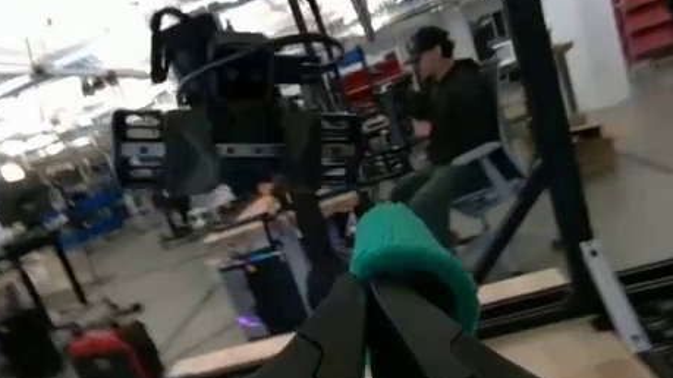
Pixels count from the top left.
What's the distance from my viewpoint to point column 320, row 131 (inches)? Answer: about 13.8 inches
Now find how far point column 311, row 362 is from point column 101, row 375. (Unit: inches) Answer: about 117.8 inches
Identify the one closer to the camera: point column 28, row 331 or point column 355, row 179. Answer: point column 355, row 179
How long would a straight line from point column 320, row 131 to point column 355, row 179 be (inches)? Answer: about 2.1 inches
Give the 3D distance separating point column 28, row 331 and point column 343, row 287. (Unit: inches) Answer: about 154.2 inches
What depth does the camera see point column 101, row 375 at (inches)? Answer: about 100.5 inches
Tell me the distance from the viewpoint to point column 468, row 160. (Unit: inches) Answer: about 89.1 inches
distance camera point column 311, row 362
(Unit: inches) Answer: about 2.4 inches
